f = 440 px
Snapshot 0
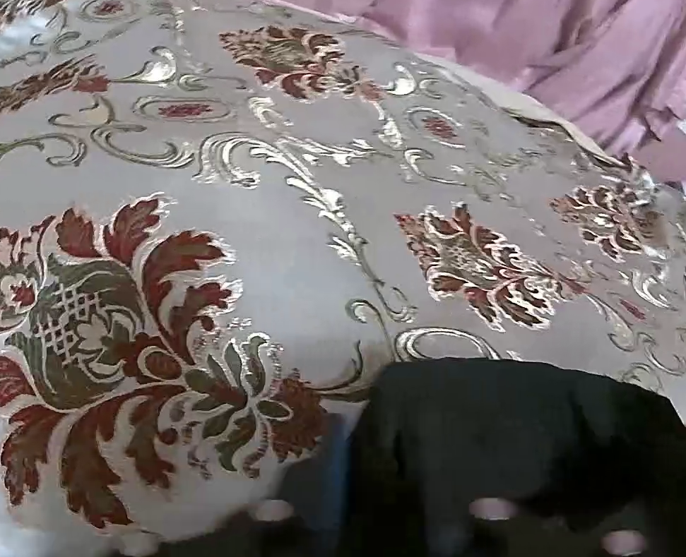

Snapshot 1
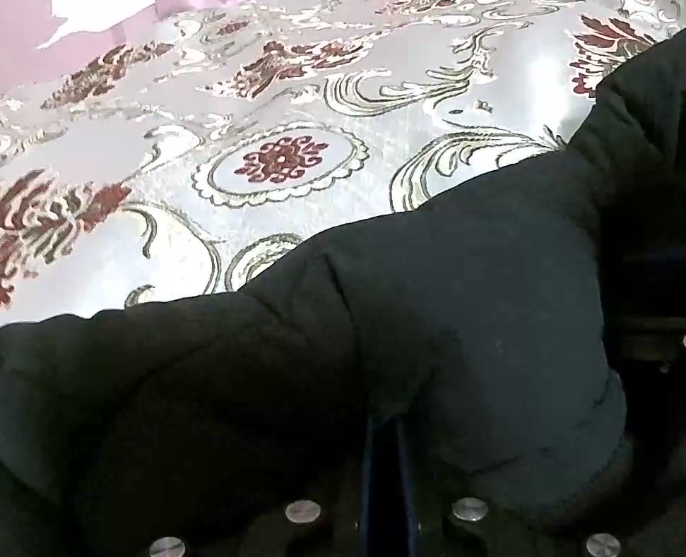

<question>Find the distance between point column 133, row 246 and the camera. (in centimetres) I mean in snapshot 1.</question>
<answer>16.0 cm</answer>
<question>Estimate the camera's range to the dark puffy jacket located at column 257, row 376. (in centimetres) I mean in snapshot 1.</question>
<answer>9.5 cm</answer>
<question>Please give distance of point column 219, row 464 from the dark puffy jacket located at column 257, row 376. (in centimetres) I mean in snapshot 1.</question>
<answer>2.2 cm</answer>
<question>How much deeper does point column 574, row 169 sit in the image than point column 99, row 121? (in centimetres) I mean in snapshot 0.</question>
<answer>37.3 cm</answer>
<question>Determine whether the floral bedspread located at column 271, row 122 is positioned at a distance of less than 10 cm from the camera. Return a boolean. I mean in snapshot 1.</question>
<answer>False</answer>
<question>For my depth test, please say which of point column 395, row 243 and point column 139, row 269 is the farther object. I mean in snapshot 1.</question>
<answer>Point column 139, row 269</answer>
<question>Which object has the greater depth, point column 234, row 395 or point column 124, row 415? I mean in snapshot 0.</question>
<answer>Point column 234, row 395</answer>
